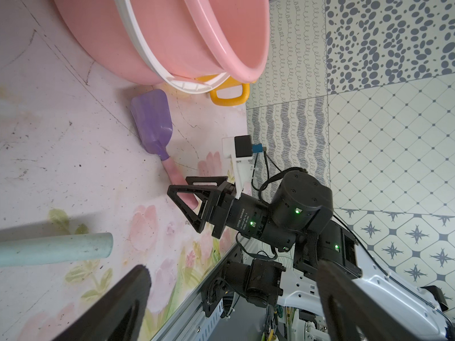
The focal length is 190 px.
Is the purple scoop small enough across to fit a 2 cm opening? No
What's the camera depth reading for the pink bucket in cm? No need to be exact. Approx. 14 cm
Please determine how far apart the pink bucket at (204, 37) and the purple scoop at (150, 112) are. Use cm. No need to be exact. Approx. 16 cm
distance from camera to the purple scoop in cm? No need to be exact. Approx. 27 cm
